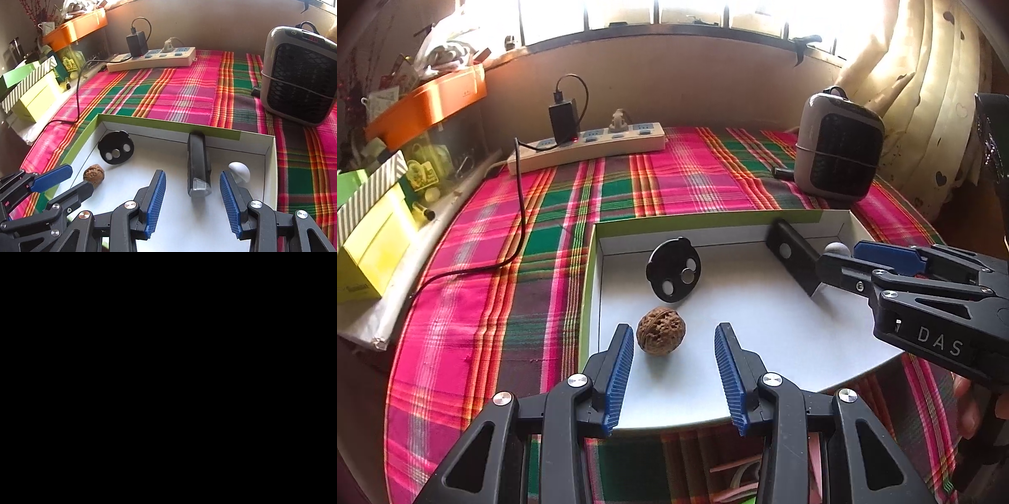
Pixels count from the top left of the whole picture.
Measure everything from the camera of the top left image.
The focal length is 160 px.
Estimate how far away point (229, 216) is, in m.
0.085
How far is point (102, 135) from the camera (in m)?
0.227
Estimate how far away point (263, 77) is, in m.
0.198
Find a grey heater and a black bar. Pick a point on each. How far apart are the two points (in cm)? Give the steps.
Grey heater: pixel (303, 78), depth ≈ 15.4 cm
Black bar: pixel (198, 162), depth ≈ 15.2 cm
Offset in the image plane ≈ 16.5 cm
Depth offset = 15.4 - 15.2 = 0.2 cm
Distance = sqrt(offset in the image plane^2 + depth offset^2) = sqrt(16.5^2 + 0.2^2) = 16.5 cm
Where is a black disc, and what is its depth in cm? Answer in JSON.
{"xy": [115, 146], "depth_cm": 18.1}
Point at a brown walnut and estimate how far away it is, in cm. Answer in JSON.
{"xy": [95, 173], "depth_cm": 15.8}
